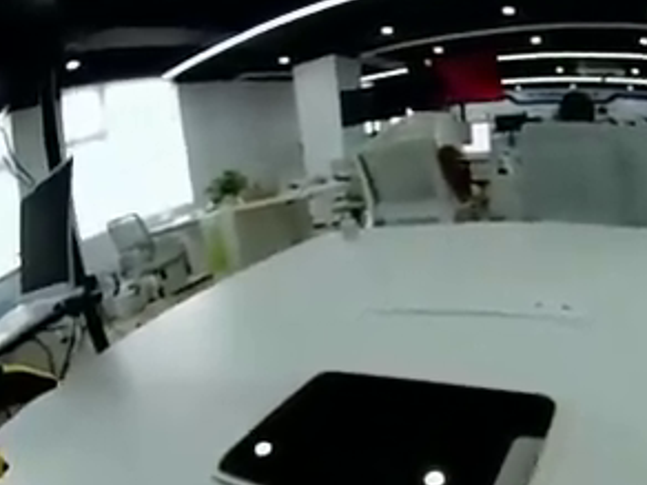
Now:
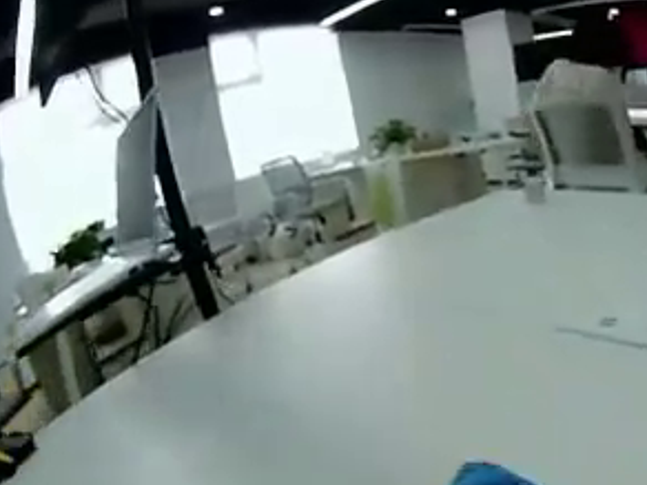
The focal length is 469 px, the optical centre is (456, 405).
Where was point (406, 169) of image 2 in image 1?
[239, 219]
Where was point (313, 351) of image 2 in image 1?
[210, 345]
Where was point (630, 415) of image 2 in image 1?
[403, 340]
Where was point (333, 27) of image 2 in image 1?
[174, 79]
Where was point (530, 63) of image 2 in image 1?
[356, 107]
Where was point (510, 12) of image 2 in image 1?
[340, 57]
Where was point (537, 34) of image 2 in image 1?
[365, 76]
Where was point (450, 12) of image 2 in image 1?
[284, 60]
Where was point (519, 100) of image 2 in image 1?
[344, 144]
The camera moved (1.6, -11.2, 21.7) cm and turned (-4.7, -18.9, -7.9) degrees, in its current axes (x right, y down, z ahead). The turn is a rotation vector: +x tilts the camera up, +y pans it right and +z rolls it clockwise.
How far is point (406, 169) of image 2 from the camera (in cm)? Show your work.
Match in image 1: (239, 219)
Lens distortion: too large to triangulate
Depth by eye ≈ 332.3 cm
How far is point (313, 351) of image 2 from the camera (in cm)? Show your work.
Match in image 1: (210, 345)
Lens distortion: too large to triangulate
Depth by eye ≈ 40.9 cm
